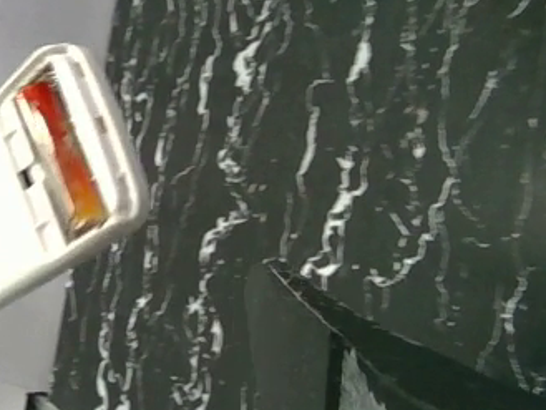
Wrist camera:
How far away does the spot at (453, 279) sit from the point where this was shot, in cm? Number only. 42.6
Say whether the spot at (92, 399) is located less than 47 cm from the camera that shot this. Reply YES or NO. NO
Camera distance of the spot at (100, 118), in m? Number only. 0.181
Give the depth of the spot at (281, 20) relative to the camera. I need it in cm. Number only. 57.1
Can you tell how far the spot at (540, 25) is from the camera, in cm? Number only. 41.2
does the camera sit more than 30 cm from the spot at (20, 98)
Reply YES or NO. NO
